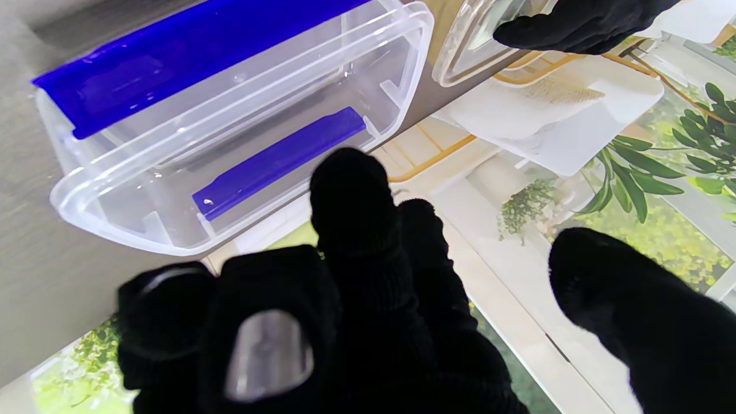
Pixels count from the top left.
Camera-to-pixel x=52, y=215 range?
A) 17.1 inches
B) 8.9 inches
-> B
What's the camera's distance to pixel x=1, y=77?
A) 24.5 inches
B) 11.6 inches
C) 51.9 inches
D) 5.5 inches
-> D
whats closer to the camera pixel x=38, y=375 or pixel x=576, y=69
A) pixel x=38, y=375
B) pixel x=576, y=69
-> A
Depth of pixel x=606, y=172 from the viewer?
A) 10.1 inches
B) 19.6 inches
-> B
Please compute the straight-line distance between pixel x=38, y=375 and pixel x=1, y=77.
A) 90.5 inches
B) 53.0 inches
C) 18.2 inches
D) 31.0 inches
-> C
At what distance from the camera does pixel x=195, y=47 appear?
A) 5.9 inches
B) 4.1 inches
-> A
Let me know the depth of pixel x=480, y=250.
A) 17.5 inches
B) 37.4 inches
-> A
Compute the norm of the vector from pixel x=195, y=47 to pixel x=576, y=69.
A) 16.0 inches
B) 25.6 inches
-> B
